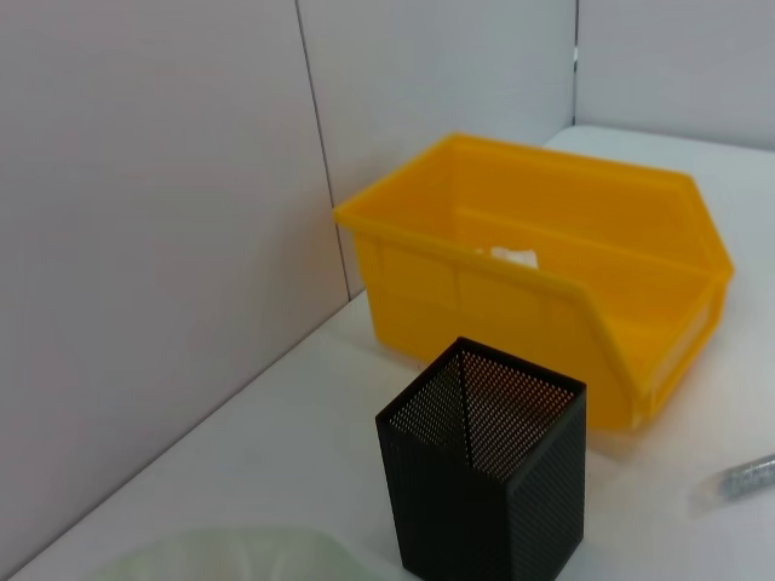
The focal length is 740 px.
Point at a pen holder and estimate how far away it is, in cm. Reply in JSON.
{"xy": [482, 441], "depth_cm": 40.5}
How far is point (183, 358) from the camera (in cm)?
48.2
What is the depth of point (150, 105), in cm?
41.3
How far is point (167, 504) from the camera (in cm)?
45.2
